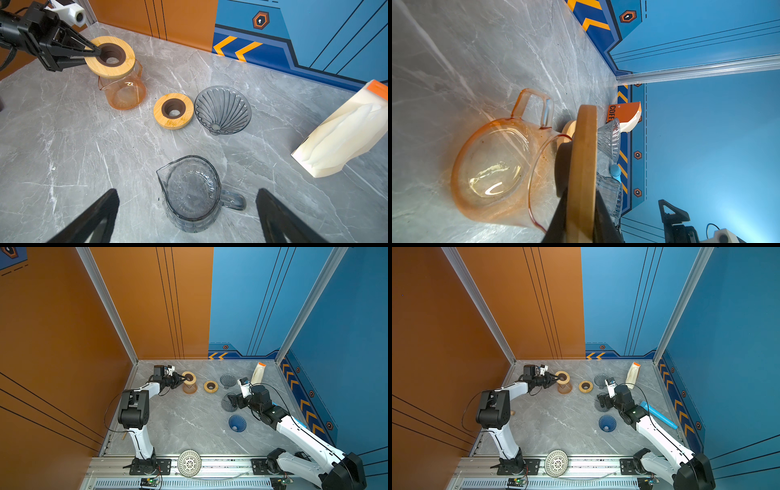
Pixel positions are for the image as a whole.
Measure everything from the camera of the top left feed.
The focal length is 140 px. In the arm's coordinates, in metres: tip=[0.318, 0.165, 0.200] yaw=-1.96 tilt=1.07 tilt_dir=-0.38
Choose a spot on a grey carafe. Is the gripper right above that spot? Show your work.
Grey carafe: pixel (190, 210)
Where the gripper would land: (190, 208)
Error right in the picture ~ 0.000 m
Error up in the picture ~ -0.002 m
Picture right, in the arm's axes = (cos(yaw), sin(yaw)) = (cos(-1.96), sin(-1.96)) = (-0.379, -0.925)
Picture up, in the arm's axes = (-sin(yaw), cos(yaw)) = (0.925, -0.379)
Move = error right * picture right + error up * picture up = 0.000 * (-0.379, -0.925) + (-0.002) * (0.925, -0.379) = (-0.002, 0.001) m
Goal = tip + move = (0.318, 0.165) + (-0.002, 0.001) = (0.316, 0.166) m
Length of the move = sqrt((-0.002)**2 + 0.001**2) = 0.002 m
Lined up (within 0.02 m)? 0.002 < 0.02, so yes
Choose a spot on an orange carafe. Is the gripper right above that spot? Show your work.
Orange carafe: pixel (124, 92)
Where the gripper would land: (190, 208)
Error right in the picture ~ -0.189 m
Error up in the picture ~ 0.269 m
Picture right, in the arm's axes = (cos(yaw), sin(yaw)) = (cos(-1.96), sin(-1.96)) = (-0.379, -0.925)
Picture up, in the arm's axes = (-sin(yaw), cos(yaw)) = (0.925, -0.379)
Move = error right * picture right + error up * picture up = -0.189 * (-0.379, -0.925) + 0.269 * (0.925, -0.379) = (0.320, 0.073) m
Goal = tip + move = (0.318, 0.165) + (0.320, 0.073) = (0.638, 0.238) m
Length of the move = sqrt(0.320**2 + 0.073**2) = 0.328 m
Lined up (within 0.02 m)? 0.328 >= 0.02, so no
